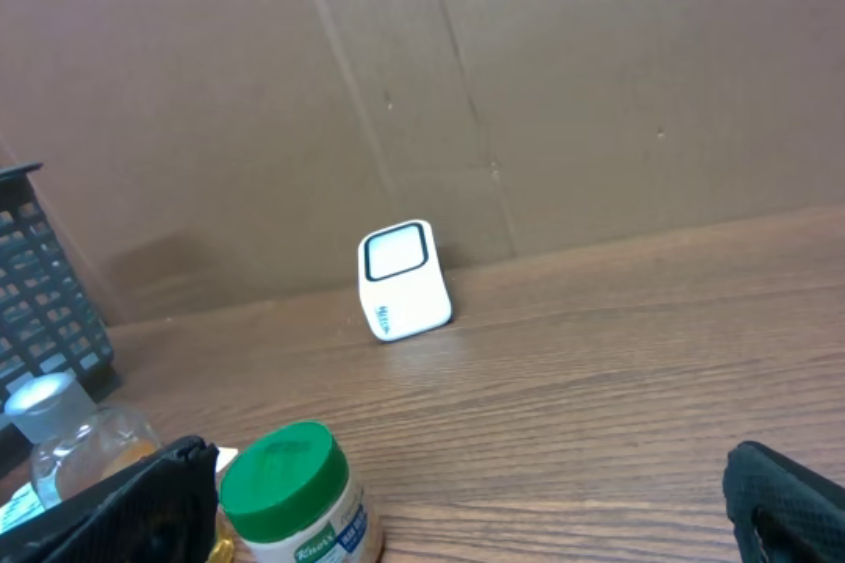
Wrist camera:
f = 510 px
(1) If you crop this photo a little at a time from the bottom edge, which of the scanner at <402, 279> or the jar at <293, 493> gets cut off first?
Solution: the jar
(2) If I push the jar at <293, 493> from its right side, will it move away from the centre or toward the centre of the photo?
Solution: away from the centre
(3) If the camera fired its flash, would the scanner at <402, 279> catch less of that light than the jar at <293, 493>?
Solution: yes
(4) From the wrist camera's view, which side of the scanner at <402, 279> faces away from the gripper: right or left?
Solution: left
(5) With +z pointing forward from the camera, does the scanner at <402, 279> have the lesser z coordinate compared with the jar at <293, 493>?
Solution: no
